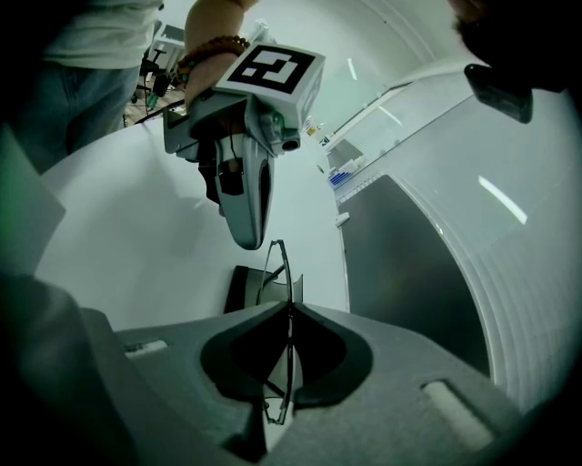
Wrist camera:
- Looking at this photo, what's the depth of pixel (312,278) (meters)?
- I'd estimate 0.270 meters.
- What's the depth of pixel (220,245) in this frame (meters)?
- Approximately 0.177 meters.
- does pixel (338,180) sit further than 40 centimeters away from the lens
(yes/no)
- yes
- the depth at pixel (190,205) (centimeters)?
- 17.0 centimeters.
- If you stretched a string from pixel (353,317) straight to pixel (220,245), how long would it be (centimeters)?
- ~17.6 centimeters
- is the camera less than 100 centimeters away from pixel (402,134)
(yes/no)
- yes
